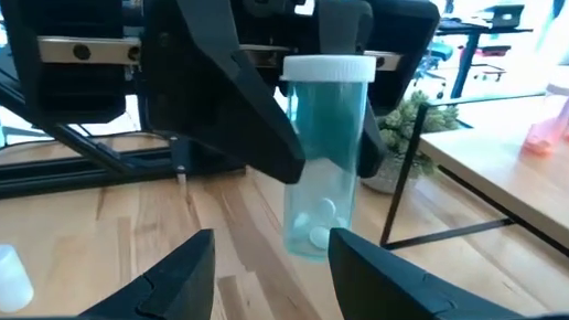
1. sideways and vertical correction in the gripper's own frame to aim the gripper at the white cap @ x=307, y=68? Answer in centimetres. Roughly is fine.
1 cm right, then 5 cm up
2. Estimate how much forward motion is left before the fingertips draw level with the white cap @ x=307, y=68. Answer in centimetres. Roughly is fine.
1 cm
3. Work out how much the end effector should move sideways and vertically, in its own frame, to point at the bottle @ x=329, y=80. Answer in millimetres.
13 mm right, then 47 mm up
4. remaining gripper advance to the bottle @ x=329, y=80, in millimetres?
7 mm
